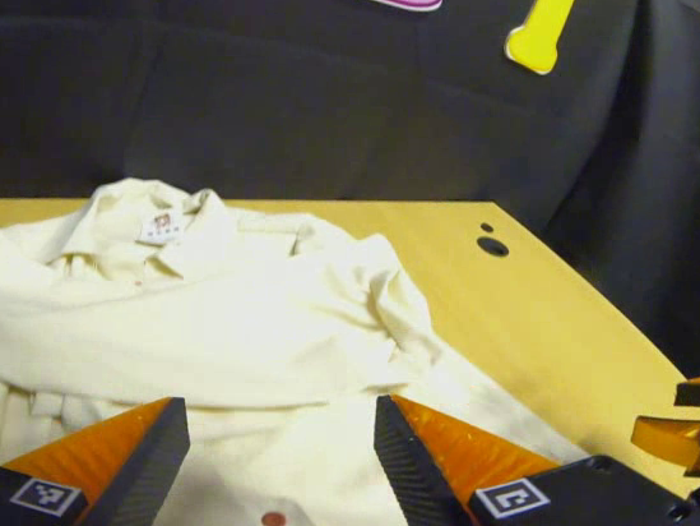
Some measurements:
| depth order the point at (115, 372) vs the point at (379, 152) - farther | point at (379, 152) |
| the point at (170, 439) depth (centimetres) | 11.5 |
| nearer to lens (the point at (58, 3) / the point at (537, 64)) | point at (58, 3) |
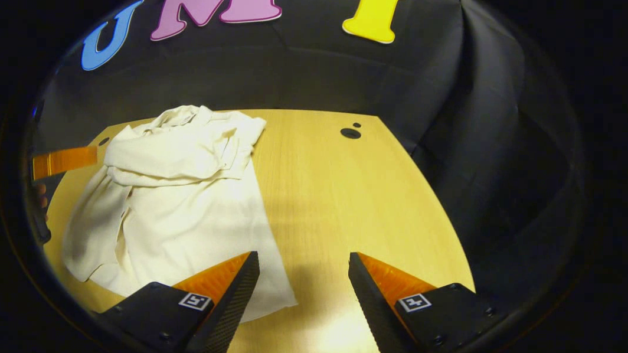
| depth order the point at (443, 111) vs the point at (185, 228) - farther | point at (443, 111) |
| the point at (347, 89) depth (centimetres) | 51.8 |
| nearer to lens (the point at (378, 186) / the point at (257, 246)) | point at (257, 246) |
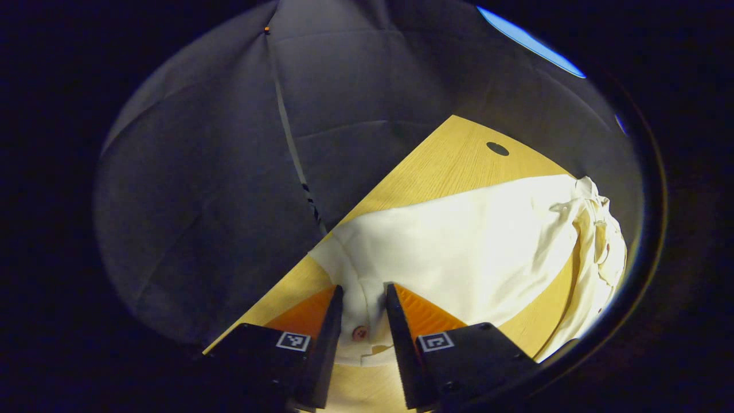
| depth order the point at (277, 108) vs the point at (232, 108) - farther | point at (277, 108) |
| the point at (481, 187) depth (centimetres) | 22.9 |
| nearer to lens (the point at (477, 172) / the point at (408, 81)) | point at (477, 172) |
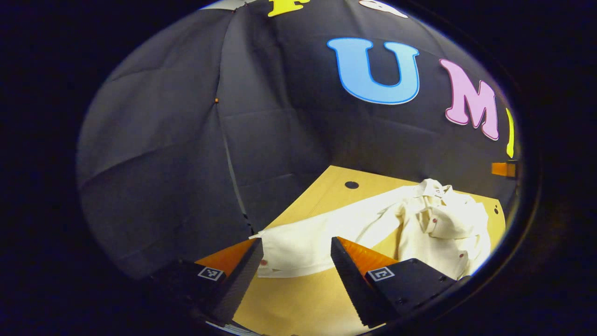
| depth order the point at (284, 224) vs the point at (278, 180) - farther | point at (278, 180) |
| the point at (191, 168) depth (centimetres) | 47.2 |
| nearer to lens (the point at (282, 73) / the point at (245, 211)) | point at (282, 73) |
